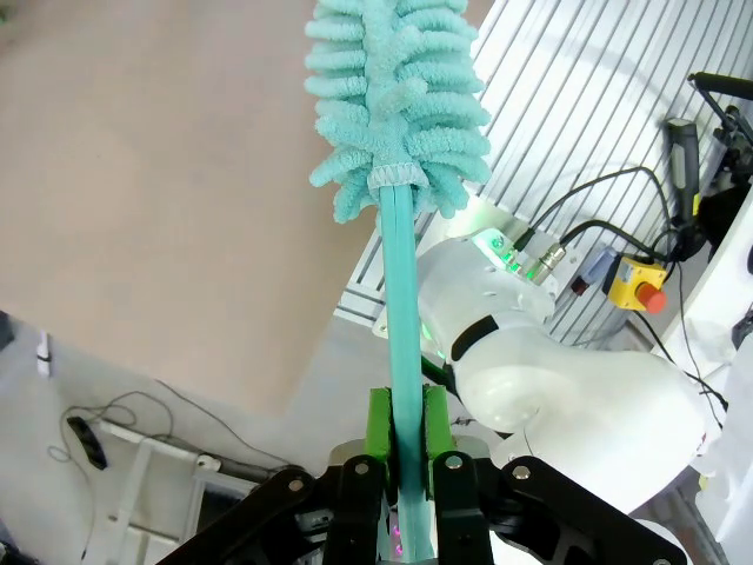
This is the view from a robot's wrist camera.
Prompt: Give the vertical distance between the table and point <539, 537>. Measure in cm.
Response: approx. 32.9 cm

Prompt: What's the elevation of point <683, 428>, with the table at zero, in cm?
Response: approx. 24.0 cm

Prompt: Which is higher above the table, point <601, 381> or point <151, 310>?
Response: point <601, 381>

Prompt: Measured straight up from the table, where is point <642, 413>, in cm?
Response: approx. 22.0 cm

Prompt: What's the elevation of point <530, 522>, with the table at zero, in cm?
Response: approx. 32.6 cm

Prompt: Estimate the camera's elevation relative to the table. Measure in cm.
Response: approx. 37.3 cm

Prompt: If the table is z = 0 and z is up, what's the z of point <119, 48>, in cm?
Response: approx. 0.0 cm

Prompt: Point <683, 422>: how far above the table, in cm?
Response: approx. 23.7 cm

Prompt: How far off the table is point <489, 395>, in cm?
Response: approx. 10.9 cm

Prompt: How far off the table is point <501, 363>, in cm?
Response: approx. 10.1 cm

